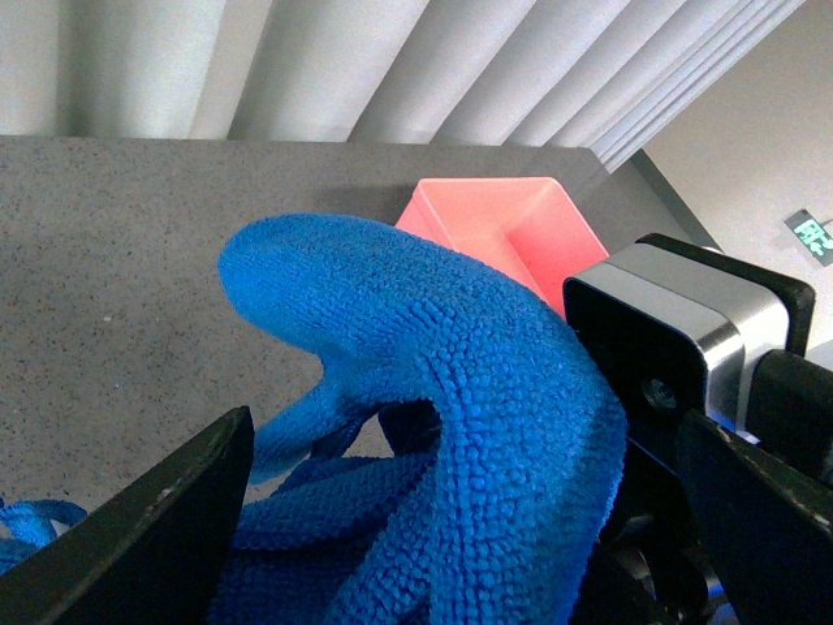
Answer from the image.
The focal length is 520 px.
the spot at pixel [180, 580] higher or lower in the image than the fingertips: lower
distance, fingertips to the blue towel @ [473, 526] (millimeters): 32
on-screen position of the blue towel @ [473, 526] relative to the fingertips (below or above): below
